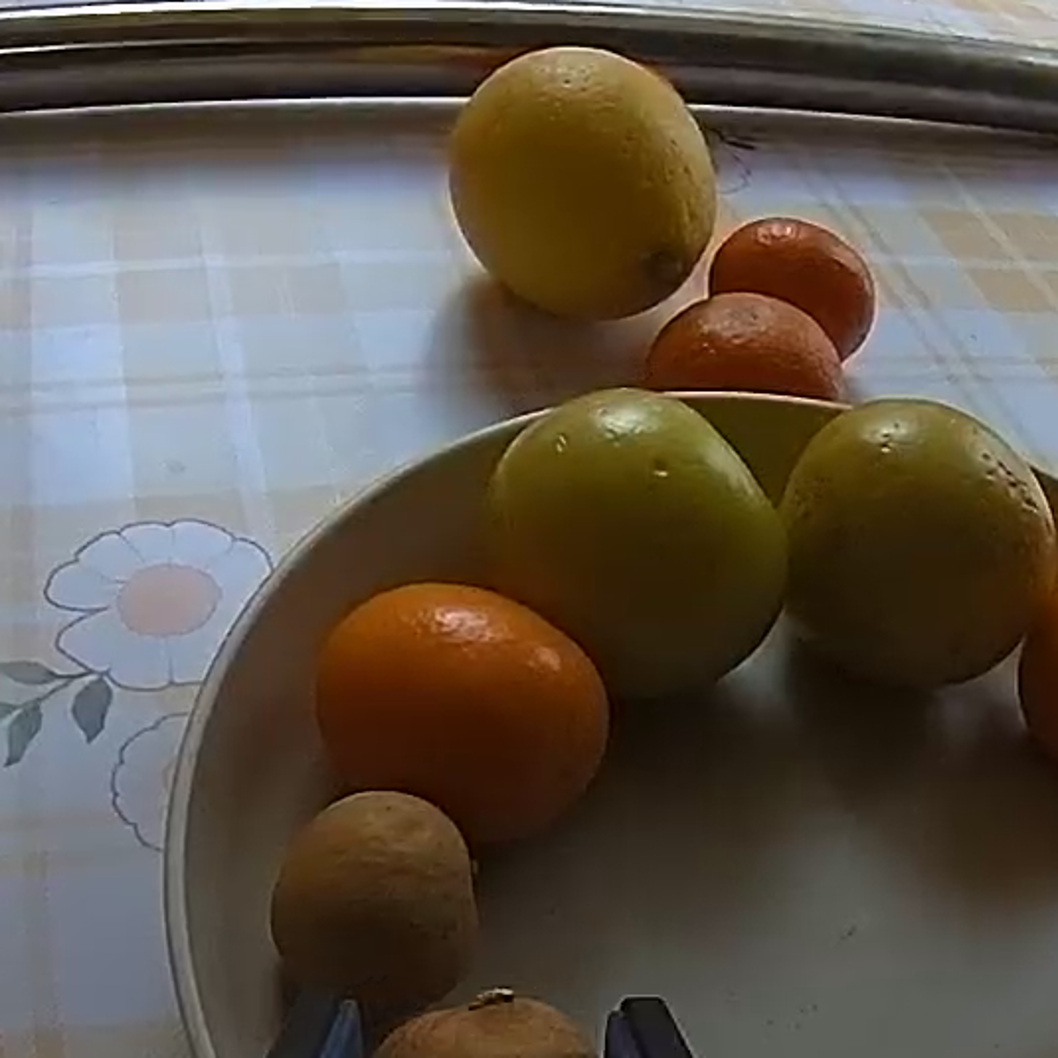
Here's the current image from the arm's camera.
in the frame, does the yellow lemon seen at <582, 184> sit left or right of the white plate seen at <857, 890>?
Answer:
Left.
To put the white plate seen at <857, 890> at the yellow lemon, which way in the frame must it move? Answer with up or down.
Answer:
Up.
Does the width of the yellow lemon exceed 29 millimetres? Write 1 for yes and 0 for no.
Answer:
1
